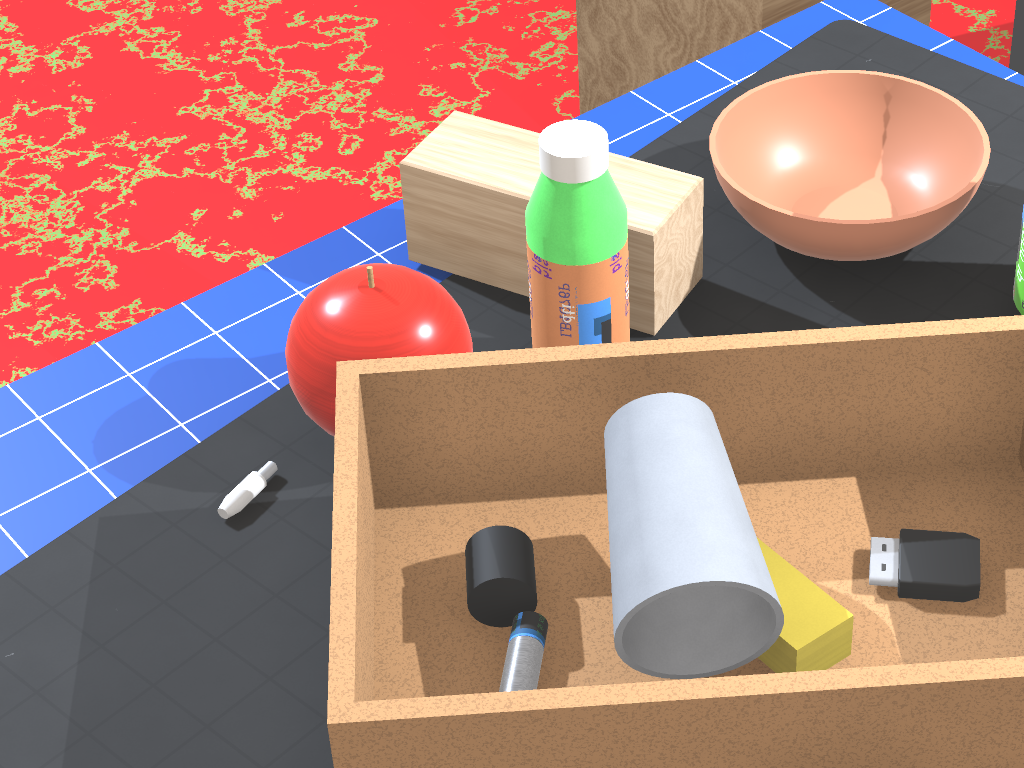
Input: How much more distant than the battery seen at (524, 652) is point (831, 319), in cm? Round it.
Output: 18 centimetres
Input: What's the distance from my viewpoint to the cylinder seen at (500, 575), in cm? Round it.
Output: 86 centimetres
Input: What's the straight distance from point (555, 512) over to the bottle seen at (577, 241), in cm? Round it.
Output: 12 centimetres
